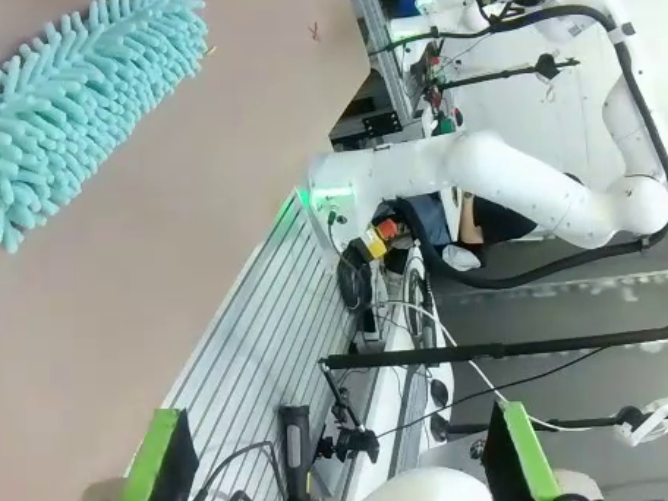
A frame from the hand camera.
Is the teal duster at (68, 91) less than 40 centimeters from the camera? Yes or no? yes
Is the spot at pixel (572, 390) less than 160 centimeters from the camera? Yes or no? no
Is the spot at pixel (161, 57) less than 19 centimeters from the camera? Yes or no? no
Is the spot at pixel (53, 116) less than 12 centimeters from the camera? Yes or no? no
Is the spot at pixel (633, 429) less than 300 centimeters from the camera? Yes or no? yes
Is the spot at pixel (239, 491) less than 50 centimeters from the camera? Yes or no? no
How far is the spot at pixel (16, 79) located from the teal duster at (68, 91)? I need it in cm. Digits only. 3.6
